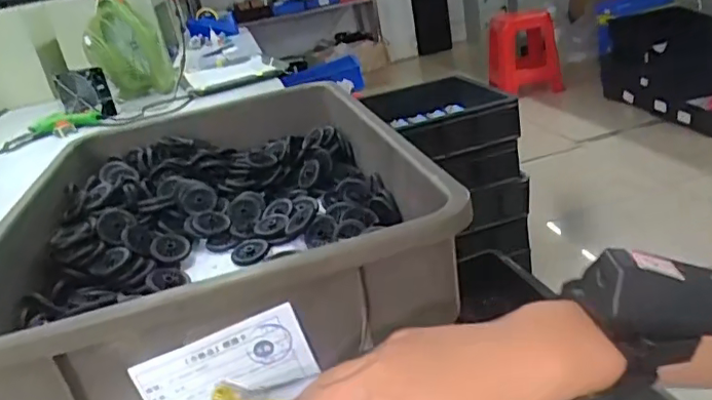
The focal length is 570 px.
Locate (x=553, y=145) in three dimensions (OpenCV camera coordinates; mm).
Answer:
(961, -268, 2778)

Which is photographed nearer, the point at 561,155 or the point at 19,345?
the point at 19,345

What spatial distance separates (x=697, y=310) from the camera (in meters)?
0.26

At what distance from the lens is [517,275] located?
1.20 meters

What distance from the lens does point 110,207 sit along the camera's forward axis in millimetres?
626

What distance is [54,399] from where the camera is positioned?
34.8 centimetres

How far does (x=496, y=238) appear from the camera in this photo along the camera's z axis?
5.621 ft

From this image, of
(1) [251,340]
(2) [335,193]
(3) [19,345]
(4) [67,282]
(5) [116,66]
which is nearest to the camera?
(3) [19,345]

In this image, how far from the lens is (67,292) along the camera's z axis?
20.15 inches

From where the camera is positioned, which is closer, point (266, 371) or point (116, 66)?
point (266, 371)

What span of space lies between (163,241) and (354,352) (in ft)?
0.93

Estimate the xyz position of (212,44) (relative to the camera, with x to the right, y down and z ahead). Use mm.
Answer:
(-634, -686, 2520)

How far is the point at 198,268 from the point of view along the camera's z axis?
1.898 ft

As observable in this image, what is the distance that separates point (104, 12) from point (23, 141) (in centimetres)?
46.2

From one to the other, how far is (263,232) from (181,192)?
130mm

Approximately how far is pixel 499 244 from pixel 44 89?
1534 mm

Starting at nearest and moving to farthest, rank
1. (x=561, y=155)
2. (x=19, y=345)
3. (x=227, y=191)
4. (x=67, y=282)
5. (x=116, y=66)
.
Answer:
(x=19, y=345), (x=67, y=282), (x=227, y=191), (x=116, y=66), (x=561, y=155)

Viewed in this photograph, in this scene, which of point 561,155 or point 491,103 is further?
point 561,155

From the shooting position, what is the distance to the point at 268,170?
0.69 metres

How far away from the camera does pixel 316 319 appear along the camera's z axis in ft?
1.24

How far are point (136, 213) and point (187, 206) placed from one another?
58mm

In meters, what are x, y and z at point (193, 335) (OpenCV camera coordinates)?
(-0.101, 0.084, 0.362)

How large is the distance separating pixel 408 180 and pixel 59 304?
1.030ft
